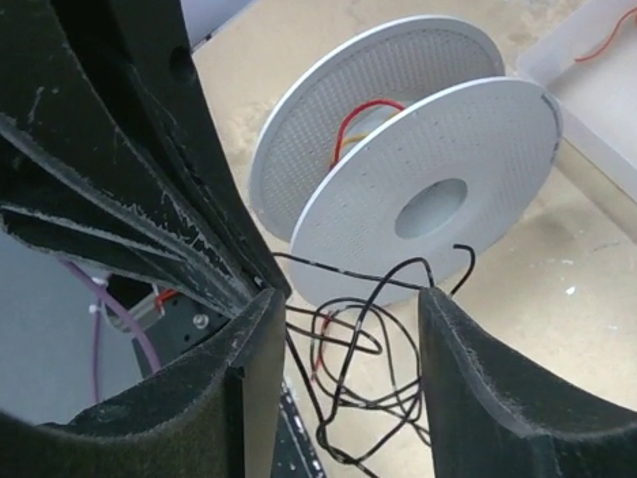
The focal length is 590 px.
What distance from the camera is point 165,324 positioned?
0.567 metres

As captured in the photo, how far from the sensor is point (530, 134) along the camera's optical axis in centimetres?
35.5

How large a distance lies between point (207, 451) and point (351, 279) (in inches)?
12.60

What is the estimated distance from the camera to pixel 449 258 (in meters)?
0.435

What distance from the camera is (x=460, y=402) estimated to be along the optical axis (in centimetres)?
8.6

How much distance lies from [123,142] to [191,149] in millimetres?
18

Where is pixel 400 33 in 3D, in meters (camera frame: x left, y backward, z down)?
(-0.047, -0.335, -0.117)

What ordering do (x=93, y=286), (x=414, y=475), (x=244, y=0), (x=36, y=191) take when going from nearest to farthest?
(x=36, y=191)
(x=414, y=475)
(x=93, y=286)
(x=244, y=0)

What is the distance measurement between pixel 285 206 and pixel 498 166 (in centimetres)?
14.0

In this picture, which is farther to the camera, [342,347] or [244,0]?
[244,0]

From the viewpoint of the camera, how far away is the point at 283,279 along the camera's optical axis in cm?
17.9

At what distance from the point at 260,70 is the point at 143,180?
0.534 m

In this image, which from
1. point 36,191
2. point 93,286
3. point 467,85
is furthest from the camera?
point 93,286

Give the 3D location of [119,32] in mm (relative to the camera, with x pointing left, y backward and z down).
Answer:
(40, -122, -42)

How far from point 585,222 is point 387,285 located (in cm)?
15.4

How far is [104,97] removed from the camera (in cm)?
13.5

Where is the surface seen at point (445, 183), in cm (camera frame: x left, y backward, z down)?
(-8.2, -37.5, -3.6)

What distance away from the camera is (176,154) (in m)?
0.144

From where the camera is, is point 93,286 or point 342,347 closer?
point 342,347

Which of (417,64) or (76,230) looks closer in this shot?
(76,230)

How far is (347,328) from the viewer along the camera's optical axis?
0.488m

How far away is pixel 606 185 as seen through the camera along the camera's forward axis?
0.427 meters
